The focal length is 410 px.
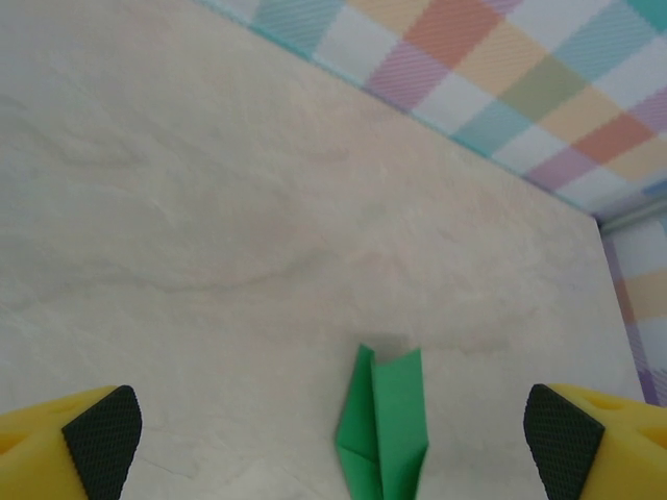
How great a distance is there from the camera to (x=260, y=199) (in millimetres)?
416

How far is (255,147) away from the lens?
440 mm

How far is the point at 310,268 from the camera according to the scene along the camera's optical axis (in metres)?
0.415

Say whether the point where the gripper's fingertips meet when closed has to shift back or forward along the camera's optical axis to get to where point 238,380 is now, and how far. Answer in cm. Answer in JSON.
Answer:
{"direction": "forward", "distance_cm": 24.4}

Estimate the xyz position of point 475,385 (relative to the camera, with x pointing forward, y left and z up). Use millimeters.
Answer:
(467, -170, -154)

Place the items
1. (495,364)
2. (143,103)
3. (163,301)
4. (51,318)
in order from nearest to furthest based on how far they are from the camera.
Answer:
(51,318)
(163,301)
(143,103)
(495,364)

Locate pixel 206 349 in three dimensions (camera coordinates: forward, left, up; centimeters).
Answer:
(33.4, 9.9, -8.0)

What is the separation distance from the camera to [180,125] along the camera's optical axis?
1.322ft

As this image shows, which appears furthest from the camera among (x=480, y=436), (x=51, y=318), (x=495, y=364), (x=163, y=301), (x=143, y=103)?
(x=495, y=364)

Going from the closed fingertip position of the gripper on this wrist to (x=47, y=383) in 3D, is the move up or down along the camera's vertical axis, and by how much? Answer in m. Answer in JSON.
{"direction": "down", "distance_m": 0.054}

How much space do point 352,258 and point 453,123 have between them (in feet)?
1.114

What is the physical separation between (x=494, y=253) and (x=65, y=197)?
521mm

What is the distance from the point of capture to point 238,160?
42.1 cm

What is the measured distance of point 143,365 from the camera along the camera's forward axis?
0.306 metres

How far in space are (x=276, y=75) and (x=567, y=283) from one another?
1.790 ft

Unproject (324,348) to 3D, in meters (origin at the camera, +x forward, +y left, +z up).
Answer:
(0.388, 0.003, -0.092)

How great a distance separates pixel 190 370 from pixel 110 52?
314mm

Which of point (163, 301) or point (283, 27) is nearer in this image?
point (163, 301)

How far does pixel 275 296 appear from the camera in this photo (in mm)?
384

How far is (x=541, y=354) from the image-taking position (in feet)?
1.800

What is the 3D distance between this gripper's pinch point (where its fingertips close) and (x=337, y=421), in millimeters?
298

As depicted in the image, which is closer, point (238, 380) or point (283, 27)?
point (238, 380)

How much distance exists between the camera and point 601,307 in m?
0.681

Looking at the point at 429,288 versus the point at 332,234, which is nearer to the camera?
the point at 332,234

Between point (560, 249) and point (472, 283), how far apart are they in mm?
257

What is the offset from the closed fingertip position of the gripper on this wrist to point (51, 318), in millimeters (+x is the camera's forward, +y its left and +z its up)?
(195, 197, -12)

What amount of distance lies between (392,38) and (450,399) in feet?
1.479
